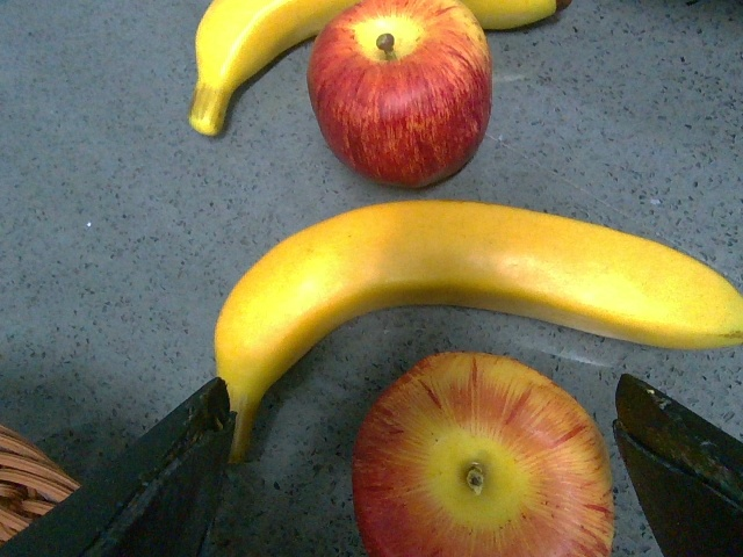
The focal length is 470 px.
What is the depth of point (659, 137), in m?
0.203
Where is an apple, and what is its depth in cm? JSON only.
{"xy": [481, 461], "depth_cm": 10.8}
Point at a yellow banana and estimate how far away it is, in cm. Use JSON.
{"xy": [240, 34], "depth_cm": 22.9}
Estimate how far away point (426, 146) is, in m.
0.167
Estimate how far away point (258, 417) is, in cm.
18.4
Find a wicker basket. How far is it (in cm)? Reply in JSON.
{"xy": [35, 484], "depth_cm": 11.9}
